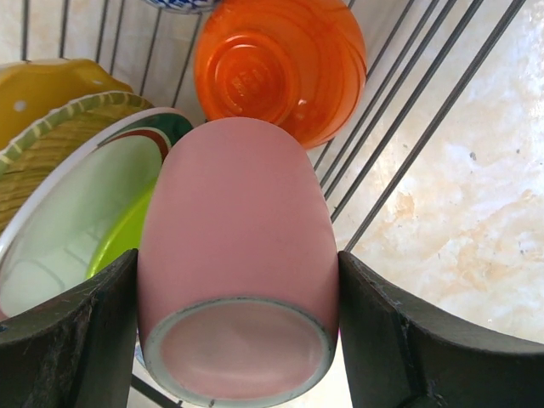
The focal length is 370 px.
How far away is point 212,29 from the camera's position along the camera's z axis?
20.0cm

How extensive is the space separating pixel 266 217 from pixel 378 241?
8.26 inches

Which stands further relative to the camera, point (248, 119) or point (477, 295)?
point (477, 295)

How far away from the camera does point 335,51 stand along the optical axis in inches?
8.14

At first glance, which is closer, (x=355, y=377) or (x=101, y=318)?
(x=101, y=318)

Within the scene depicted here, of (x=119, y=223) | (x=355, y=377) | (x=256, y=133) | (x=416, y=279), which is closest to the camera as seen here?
(x=355, y=377)

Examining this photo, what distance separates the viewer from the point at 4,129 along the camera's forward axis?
0.652 ft

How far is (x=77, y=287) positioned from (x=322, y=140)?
6.67 inches

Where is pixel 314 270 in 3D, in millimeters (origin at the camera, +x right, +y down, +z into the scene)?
(13, 21, 116)

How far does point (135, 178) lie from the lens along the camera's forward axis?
0.22 meters

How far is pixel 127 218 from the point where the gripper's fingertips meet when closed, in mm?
90

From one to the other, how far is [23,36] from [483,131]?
391 mm

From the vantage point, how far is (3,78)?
18.3 cm

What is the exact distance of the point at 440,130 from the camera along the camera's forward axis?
0.838 ft

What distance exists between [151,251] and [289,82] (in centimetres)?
12.2

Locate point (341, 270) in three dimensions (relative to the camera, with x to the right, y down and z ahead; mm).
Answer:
(24, 23, 131)

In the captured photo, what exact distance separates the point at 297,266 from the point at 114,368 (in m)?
0.06

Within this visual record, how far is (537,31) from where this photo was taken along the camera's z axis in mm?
217

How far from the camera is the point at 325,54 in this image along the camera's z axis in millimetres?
204

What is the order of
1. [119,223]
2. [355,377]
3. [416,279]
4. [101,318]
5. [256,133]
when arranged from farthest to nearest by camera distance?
[416,279] → [119,223] → [256,133] → [355,377] → [101,318]

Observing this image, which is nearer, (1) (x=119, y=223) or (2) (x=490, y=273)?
(1) (x=119, y=223)

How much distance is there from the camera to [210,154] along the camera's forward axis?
5.45 inches

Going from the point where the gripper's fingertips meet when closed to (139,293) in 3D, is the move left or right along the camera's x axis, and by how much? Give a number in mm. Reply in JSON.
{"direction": "left", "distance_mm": 30}

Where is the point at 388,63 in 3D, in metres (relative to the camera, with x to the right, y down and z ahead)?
(0.077, -0.093, 0.247)

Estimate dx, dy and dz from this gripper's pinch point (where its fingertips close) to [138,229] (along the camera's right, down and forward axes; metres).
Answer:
(-0.067, -0.006, 0.065)

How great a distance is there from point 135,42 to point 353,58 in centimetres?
18.4

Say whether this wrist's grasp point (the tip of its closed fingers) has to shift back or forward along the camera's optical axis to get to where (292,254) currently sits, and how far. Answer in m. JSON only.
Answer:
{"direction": "back", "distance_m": 0.035}
